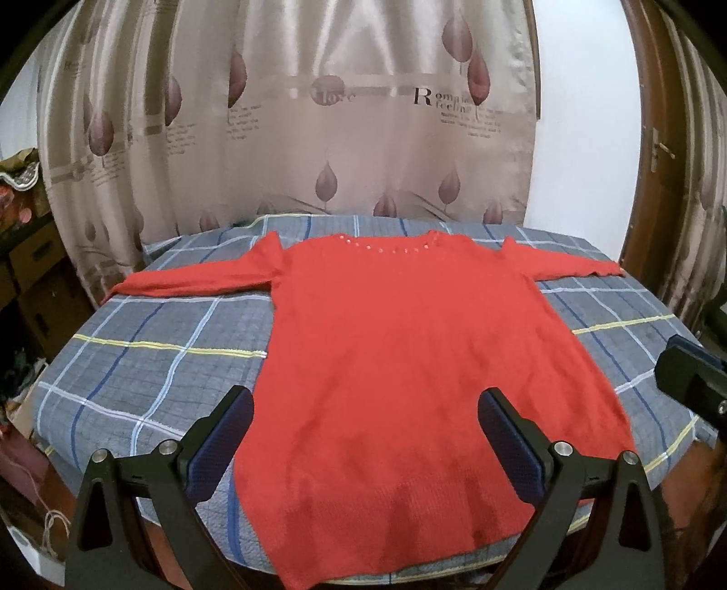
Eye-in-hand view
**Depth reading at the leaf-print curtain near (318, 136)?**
Roughly 53.1cm.

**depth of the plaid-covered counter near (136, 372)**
Roughly 22.6cm.

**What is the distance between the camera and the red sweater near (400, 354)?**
Roughly 26.3cm.

